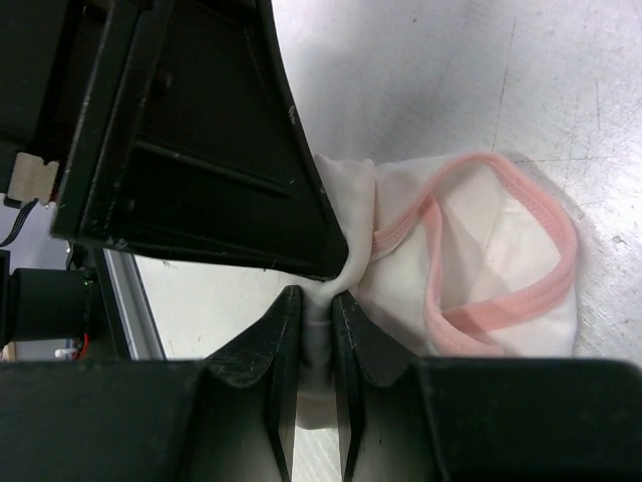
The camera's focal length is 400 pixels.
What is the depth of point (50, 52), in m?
0.076
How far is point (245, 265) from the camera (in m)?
0.112
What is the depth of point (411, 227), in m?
0.136
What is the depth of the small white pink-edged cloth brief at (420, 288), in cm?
11.7
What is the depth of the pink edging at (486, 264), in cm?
12.1
